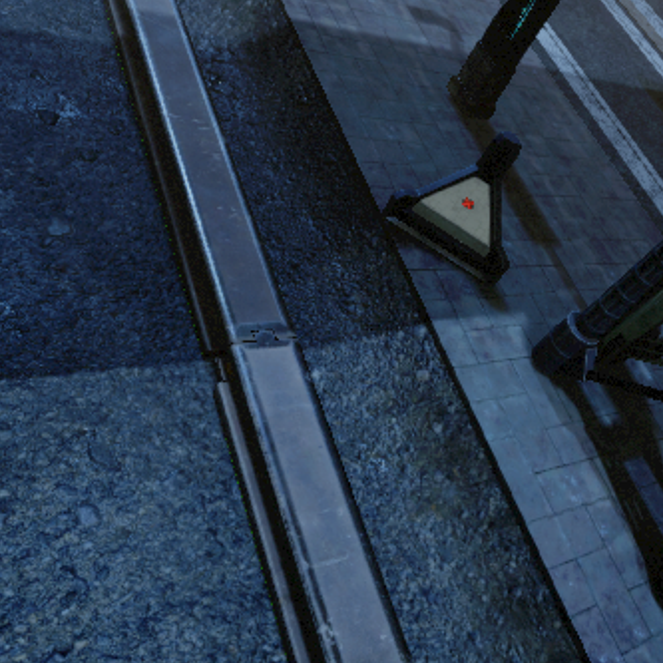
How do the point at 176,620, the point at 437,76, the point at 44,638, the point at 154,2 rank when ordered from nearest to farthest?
the point at 44,638
the point at 176,620
the point at 154,2
the point at 437,76

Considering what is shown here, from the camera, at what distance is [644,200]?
991 cm

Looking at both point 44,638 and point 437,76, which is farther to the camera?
point 437,76

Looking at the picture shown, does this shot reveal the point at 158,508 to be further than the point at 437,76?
No

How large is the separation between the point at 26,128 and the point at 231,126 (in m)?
2.44

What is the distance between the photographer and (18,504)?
5.35 m

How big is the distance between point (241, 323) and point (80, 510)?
7.02 feet

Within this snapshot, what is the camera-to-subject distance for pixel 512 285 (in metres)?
7.47

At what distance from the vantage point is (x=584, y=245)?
852 cm

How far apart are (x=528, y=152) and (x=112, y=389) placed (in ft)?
22.2

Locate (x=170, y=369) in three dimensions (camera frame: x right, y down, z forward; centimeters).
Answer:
(-159, 39, 652)

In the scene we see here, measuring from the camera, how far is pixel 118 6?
30.3 ft

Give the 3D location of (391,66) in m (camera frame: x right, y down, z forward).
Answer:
(0.90, -3.82, 9.30)

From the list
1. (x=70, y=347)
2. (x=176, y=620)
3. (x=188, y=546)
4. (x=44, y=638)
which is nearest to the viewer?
(x=44, y=638)

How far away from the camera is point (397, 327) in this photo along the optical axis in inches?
272

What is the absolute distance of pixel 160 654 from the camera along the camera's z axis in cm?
506

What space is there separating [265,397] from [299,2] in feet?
20.8

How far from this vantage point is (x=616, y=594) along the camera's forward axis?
550 cm

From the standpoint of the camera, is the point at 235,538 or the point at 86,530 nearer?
the point at 86,530

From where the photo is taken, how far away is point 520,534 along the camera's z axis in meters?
5.66

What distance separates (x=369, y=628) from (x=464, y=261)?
4.14 metres

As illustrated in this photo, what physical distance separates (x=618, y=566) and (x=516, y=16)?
23.1ft

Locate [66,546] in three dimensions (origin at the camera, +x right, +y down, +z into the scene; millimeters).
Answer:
(-2113, 1743, 5283)
